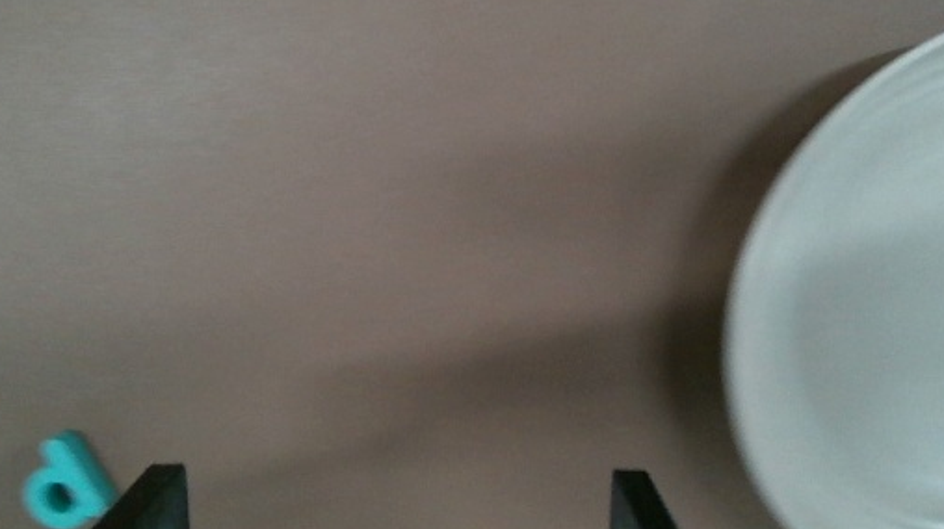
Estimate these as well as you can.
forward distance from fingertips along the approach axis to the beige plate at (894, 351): 7.2cm
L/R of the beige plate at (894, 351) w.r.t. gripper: right
